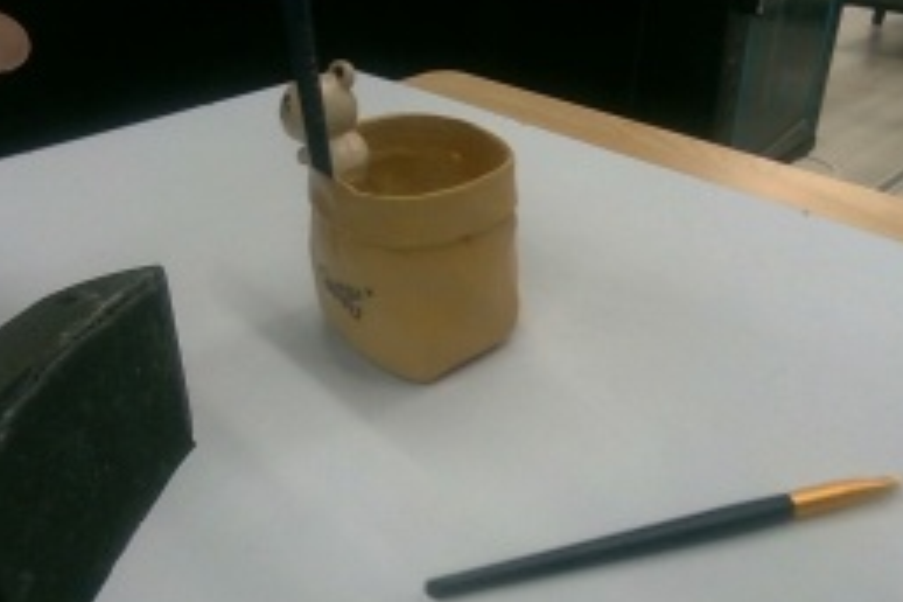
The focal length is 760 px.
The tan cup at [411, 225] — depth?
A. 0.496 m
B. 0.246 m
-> B
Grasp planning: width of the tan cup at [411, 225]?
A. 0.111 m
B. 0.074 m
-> B
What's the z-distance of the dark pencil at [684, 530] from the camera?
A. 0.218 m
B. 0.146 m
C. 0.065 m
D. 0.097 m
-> A
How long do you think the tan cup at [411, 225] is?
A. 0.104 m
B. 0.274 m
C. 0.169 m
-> A
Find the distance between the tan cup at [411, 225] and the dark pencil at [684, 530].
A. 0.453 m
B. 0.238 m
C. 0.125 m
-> C
